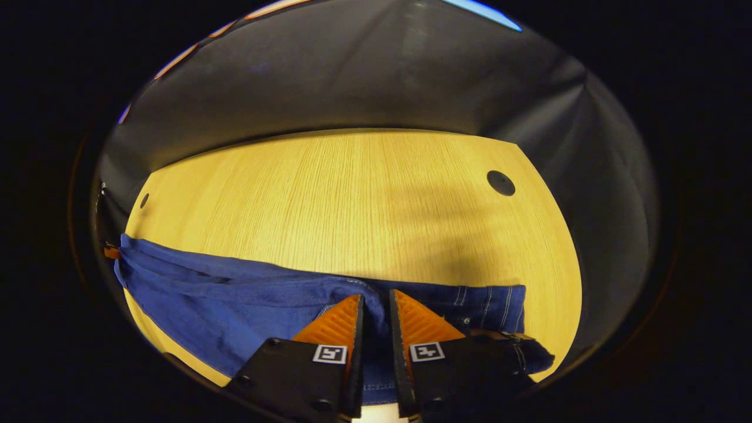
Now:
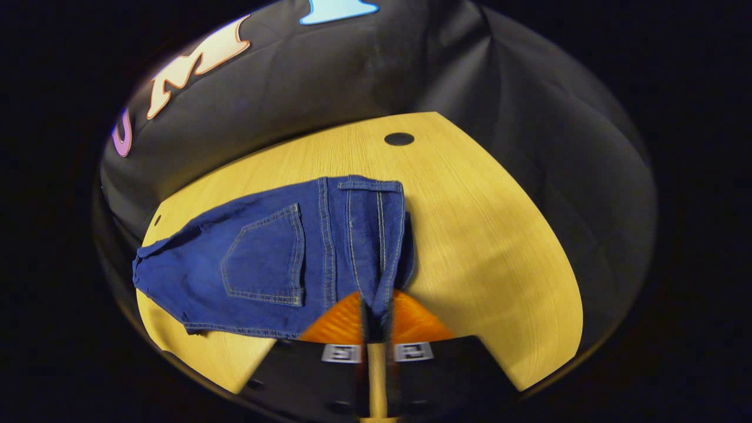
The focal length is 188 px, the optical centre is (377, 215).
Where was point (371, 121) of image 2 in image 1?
[458, 140]
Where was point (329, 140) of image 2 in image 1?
[421, 153]
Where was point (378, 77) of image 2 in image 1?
[493, 95]
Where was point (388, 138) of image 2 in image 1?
[490, 178]
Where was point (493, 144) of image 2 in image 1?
hidden
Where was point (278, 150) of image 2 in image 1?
[339, 144]
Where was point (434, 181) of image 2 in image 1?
[536, 255]
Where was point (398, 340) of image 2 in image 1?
on the gripper
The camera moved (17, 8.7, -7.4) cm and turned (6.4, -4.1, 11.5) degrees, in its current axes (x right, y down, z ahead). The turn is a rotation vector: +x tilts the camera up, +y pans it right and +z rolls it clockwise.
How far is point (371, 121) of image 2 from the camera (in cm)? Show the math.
Match in image 1: (458, 140)
Lens distortion: too large to triangulate
Depth ≈ 39.7 cm
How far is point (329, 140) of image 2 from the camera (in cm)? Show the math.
Match in image 1: (421, 153)
Lens distortion: too large to triangulate
Depth ≈ 35.9 cm
